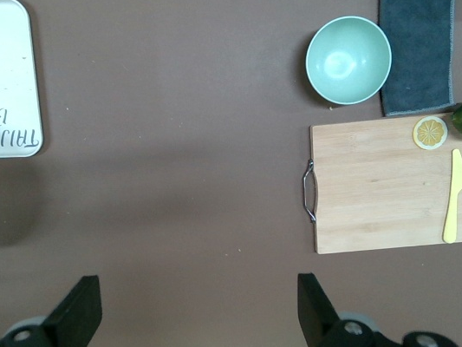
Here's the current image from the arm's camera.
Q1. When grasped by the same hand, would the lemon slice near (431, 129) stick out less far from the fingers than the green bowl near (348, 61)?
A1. Yes

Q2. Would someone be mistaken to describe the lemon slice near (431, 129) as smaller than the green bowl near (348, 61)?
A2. No

